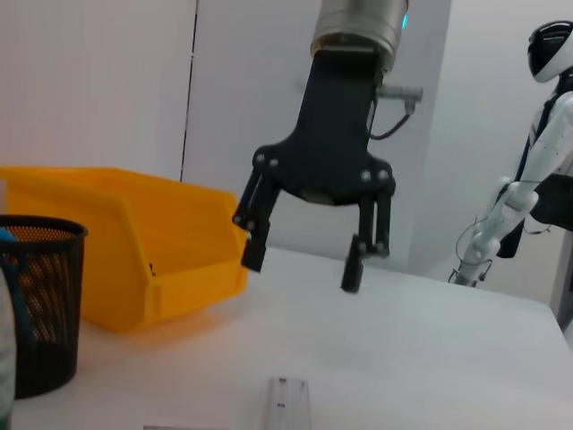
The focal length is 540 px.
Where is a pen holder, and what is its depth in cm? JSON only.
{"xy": [40, 248], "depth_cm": 33.3}
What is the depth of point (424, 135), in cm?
81.1
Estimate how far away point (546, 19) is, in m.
2.193
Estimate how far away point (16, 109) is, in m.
0.585
